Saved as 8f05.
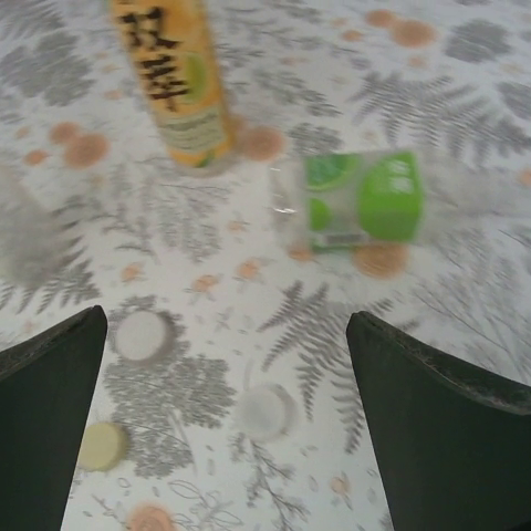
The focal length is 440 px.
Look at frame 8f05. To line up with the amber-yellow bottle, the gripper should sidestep left.
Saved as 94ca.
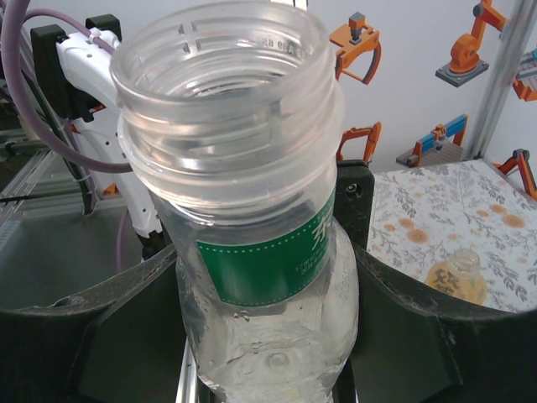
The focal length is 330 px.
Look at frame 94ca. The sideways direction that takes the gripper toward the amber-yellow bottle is right.
